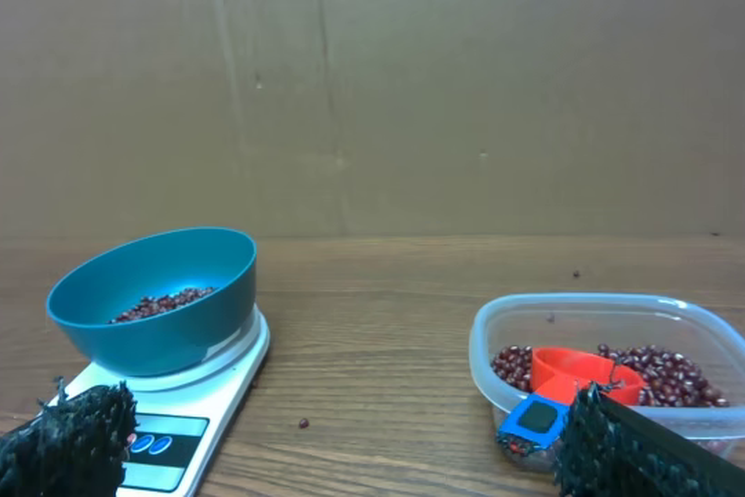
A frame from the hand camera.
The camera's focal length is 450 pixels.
> Relative to my fingertips, how far to the side is the orange scoop located at (559,381)? Measure in centimeters. Roughly is fine.
12 to the right
> Does the blue bowl located at (200,257) lie on the left-hand or right-hand side of the gripper?
left
> How far ahead along the tool axis is the orange scoop located at (559,381) from the TCP? Measure in centimeters. Roughly is fine. Leave out the unit.
14
